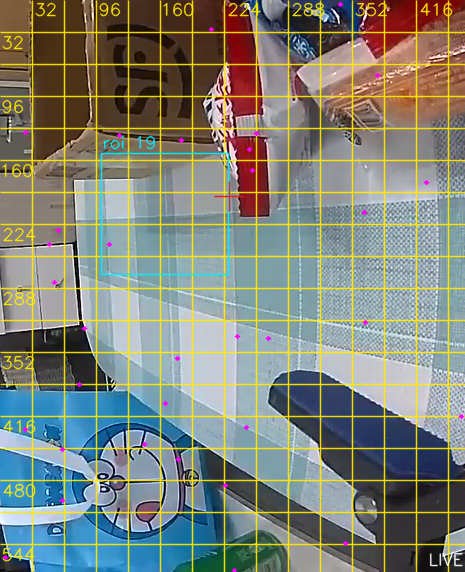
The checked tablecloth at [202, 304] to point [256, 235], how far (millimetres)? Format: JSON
{"value_mm": 84}
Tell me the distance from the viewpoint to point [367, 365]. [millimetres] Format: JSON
{"value_mm": 215}
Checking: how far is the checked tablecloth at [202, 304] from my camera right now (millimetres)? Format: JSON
{"value_mm": 331}
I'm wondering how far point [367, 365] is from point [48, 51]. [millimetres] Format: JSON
{"value_mm": 336}
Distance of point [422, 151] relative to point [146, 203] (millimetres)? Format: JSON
{"value_mm": 269}
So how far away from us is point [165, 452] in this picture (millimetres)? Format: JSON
{"value_mm": 497}
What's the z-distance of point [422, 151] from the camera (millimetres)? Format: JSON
{"value_mm": 173}
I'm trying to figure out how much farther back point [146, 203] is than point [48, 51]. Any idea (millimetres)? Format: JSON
{"value_mm": 84}
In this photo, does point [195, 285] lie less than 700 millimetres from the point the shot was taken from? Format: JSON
{"value": true}
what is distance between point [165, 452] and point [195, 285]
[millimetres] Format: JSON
{"value_mm": 262}
